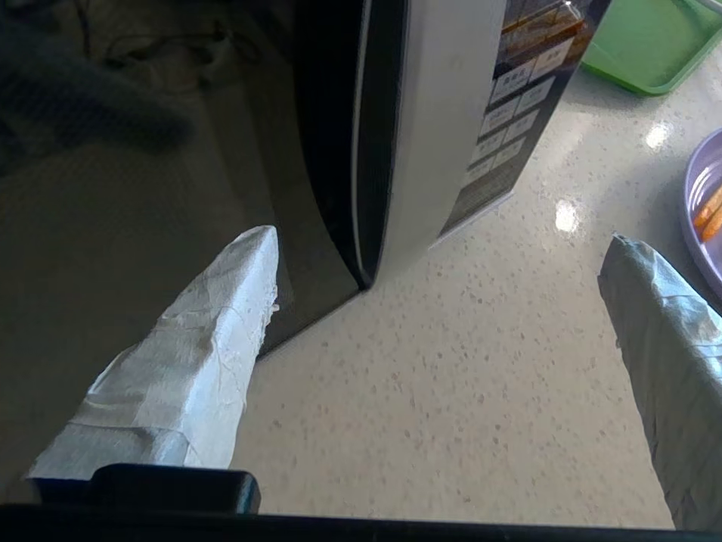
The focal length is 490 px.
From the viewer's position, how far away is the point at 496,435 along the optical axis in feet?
0.80

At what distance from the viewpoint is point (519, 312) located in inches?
10.58

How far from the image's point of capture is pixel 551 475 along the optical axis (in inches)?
9.32

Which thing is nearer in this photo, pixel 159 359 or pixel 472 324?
pixel 159 359

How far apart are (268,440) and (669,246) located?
0.934ft

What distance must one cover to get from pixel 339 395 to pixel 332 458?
0.100ft

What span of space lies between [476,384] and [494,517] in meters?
0.07

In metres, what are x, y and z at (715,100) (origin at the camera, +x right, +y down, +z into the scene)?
(0.300, -0.145, 0.388)

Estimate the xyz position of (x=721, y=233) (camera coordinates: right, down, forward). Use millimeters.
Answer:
(262, -27, 333)

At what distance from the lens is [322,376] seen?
25.4 cm

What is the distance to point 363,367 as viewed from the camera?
0.26 m

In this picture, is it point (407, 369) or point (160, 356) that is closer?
point (160, 356)

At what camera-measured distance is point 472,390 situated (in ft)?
0.83

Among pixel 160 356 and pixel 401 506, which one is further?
pixel 401 506

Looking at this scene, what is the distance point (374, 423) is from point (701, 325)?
18.1 cm

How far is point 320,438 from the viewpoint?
242 millimetres

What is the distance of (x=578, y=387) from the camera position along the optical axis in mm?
253

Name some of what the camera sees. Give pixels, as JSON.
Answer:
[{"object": "green tray", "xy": [649, 37]}, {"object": "keypad", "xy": [513, 97]}, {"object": "microwave", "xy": [431, 113]}]
